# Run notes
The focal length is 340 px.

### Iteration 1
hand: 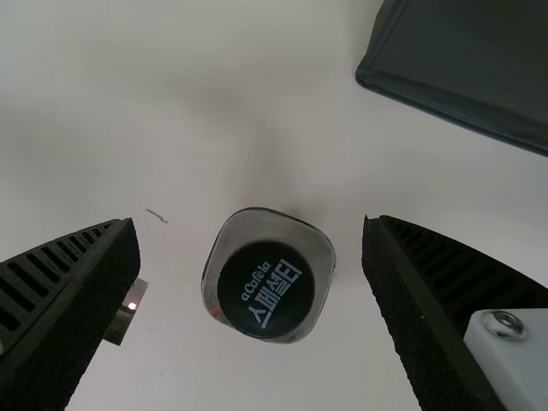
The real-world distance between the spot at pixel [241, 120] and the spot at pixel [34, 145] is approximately 19 cm.
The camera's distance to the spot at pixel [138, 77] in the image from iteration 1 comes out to 31 cm.
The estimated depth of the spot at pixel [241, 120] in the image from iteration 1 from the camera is 31 cm.

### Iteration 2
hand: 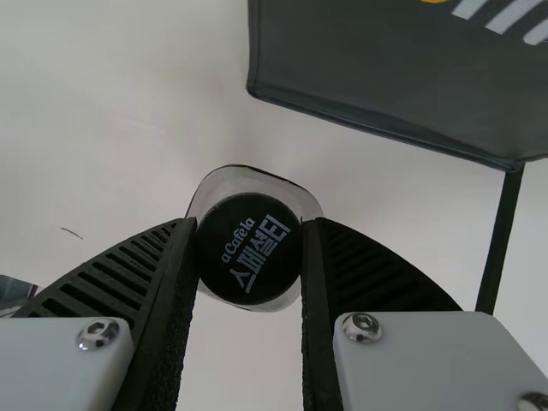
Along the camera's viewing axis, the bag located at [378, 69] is 24 cm out.
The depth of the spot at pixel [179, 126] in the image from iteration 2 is 33 cm.
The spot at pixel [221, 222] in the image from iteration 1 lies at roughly 30 cm from the camera.

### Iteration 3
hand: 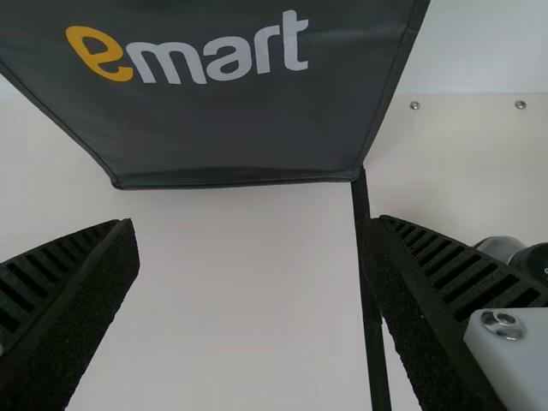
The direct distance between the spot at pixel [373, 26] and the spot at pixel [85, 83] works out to 20 cm.
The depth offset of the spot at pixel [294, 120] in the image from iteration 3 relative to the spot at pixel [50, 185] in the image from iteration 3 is -12 cm.
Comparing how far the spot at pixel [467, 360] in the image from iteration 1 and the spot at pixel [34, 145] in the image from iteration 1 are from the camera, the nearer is the spot at pixel [467, 360] in the image from iteration 1.
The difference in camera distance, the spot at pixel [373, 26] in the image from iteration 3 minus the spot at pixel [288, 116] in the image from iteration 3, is -8 cm.
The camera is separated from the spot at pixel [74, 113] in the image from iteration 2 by 33 cm.
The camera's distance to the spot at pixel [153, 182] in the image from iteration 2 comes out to 33 cm.
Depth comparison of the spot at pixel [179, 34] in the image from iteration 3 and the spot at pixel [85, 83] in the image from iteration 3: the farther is the spot at pixel [85, 83] in the image from iteration 3.
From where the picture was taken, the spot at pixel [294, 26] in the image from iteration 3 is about 20 cm away.
